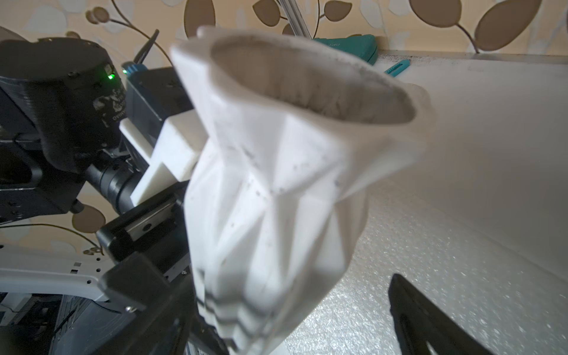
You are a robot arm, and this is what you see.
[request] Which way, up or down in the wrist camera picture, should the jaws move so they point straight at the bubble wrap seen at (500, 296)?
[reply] Down, in the camera frame.
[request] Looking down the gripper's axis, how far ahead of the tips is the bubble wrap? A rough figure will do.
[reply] About 8 centimetres.
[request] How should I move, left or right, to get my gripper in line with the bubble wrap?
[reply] That's right.
